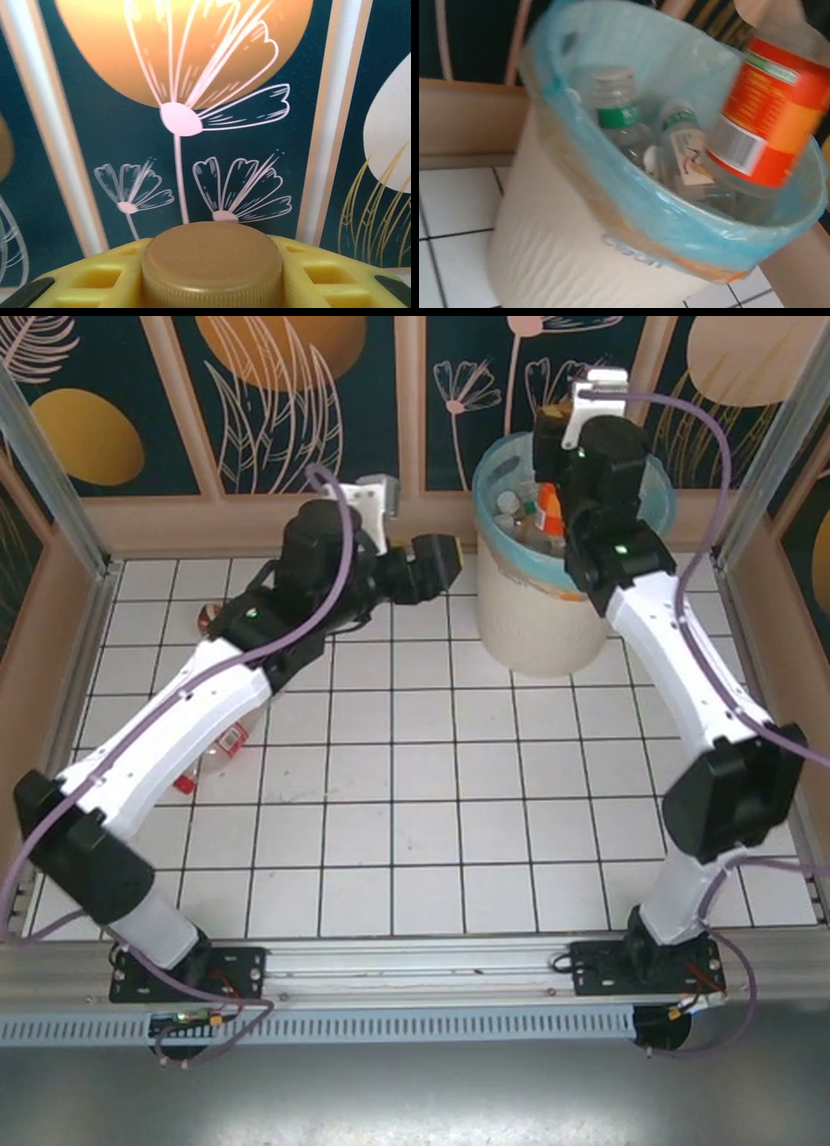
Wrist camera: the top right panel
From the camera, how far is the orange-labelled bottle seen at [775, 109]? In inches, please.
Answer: 8.7 inches
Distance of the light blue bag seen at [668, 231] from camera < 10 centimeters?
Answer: no
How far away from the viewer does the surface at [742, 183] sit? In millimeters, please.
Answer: 241 millimeters
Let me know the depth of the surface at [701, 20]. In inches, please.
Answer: 23.1 inches
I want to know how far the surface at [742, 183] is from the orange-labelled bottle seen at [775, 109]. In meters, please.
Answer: 0.049 meters
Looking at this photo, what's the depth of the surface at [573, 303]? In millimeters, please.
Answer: 359 millimeters
